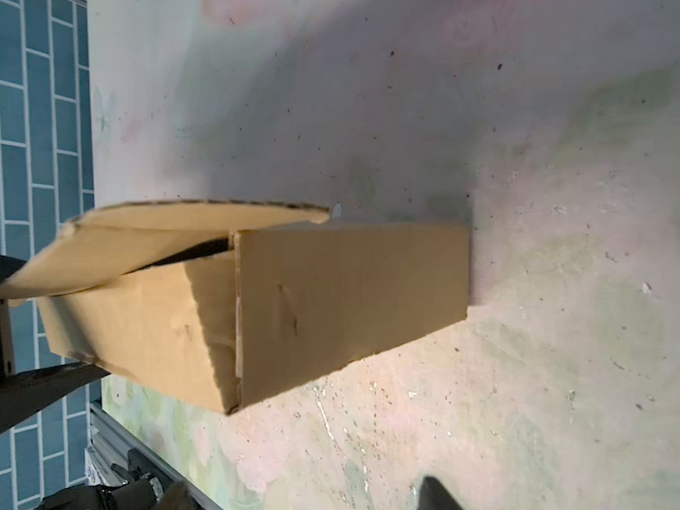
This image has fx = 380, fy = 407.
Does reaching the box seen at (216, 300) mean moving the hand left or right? left
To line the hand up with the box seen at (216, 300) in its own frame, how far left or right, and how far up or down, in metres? left: 0.023 metres / up: 0.032 metres
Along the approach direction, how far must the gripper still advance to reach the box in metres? 0.036 metres
